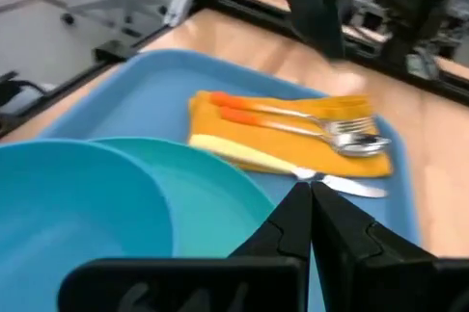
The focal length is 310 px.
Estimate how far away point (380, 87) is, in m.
0.532
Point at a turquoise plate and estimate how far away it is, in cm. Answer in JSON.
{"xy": [221, 206], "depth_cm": 27.6}
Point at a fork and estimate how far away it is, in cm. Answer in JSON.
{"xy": [351, 125], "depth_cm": 39.5}
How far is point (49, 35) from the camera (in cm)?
177.2
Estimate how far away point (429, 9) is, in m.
0.477
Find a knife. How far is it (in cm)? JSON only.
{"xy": [221, 146], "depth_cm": 31.4}
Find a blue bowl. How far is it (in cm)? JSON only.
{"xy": [67, 205], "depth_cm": 20.6}
